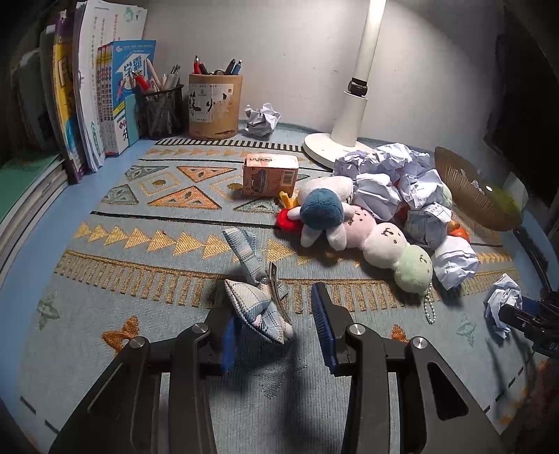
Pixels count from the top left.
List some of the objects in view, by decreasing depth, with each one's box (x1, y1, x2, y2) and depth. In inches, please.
- crumpled white paper: [245, 103, 281, 137]; 13.6 in
- white desk lamp: [303, 0, 386, 168]; 13.2 in
- black mesh pen holder: [137, 85, 184, 140]; 12.5 in
- brown cylindrical pen holder: [187, 74, 242, 139]; 11.6 in
- small orange box: [242, 153, 299, 197]; 8.6 in
- crumpled white paper: [403, 149, 434, 176]; 7.9 in
- crumpled white paper: [353, 173, 401, 221]; 7.8 in
- crumpled white paper: [404, 203, 452, 249]; 7.7 in
- crumpled white paper: [333, 143, 412, 182]; 7.7 in
- crumpled white paper: [398, 169, 444, 210]; 7.5 in
- blue and white plush toy: [288, 176, 355, 251]; 6.7 in
- crumpled white paper: [431, 235, 480, 290]; 6.3 in

